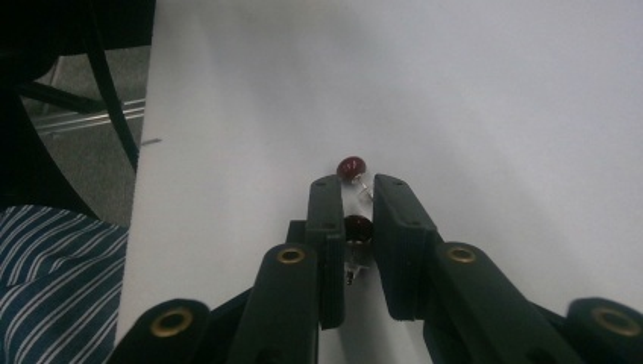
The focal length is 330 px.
Looking from the camera, how much further away is the surface at (78, 284) than the surface at (257, 164)? A rough figure will do. Tell me briefly.
Roughly 4 cm farther from the camera.

What's the depth to the surface at (381, 270)? A rough figure will do. Tell me briefly.
I'd estimate 8 cm.

What's the camera depth reading for the surface at (346, 65)? A rough figure will do. Tell me briefly.
Looks like 16 cm.

